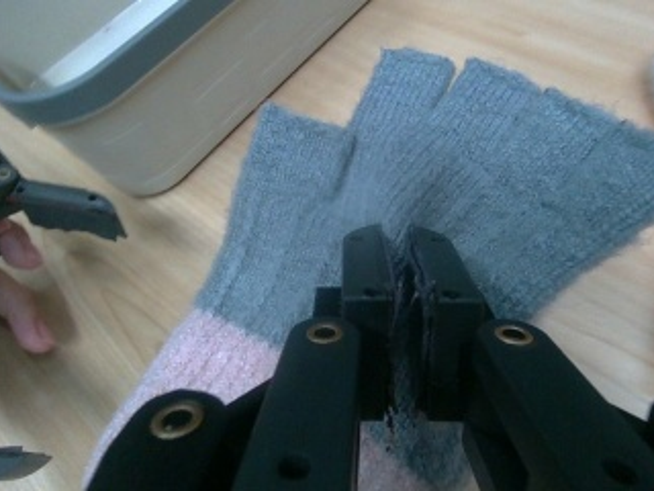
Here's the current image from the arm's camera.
> Along the viewing direction, how far away is the spot at (x=215, y=373)? Answer in mm.
146
> The spot at (x=115, y=230) and the spot at (x=242, y=336): distance? Answer in mm.
91
> Please tell me the depth of the spot at (x=569, y=369) as seen from the camera. Answer in mm.
61
> depth of the spot at (x=95, y=359) relative to the spot at (x=115, y=230), how much more
Answer in mm.
31
> Who's farther from the camera here, the spot at (x=242, y=336) or the spot at (x=328, y=320)?
spot at (x=242, y=336)
> Could you tell me how far apart the spot at (x=215, y=373) and the spot at (x=569, y=369) really are? Answer in mm.
113
> Looking at this photo, what's the depth of the spot at (x=283, y=226)? Answer in mm.
152
